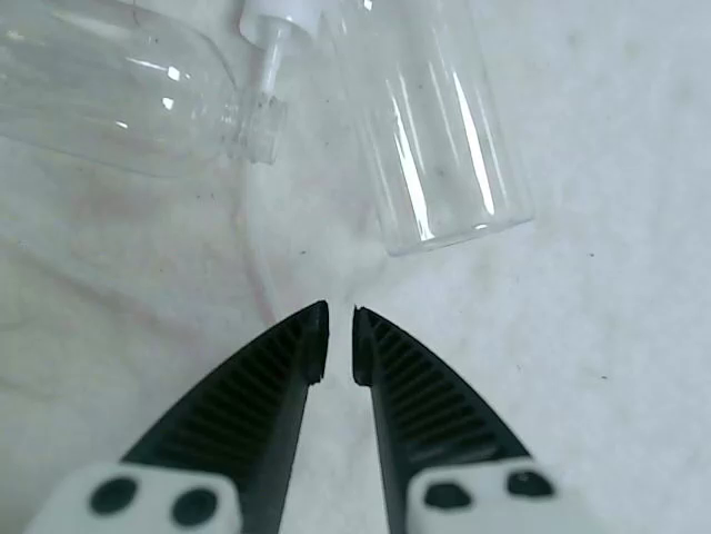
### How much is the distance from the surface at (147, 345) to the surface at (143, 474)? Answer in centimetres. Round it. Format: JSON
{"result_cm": 10}

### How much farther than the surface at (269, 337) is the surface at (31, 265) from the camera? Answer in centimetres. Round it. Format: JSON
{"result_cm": 4}

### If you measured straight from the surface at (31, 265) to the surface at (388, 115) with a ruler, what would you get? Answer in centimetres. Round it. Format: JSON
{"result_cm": 13}

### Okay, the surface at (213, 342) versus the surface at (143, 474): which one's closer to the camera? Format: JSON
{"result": "surface at (143, 474)"}

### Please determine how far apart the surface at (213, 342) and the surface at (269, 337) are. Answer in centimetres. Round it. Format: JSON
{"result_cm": 6}

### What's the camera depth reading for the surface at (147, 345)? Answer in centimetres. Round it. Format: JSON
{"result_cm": 17}

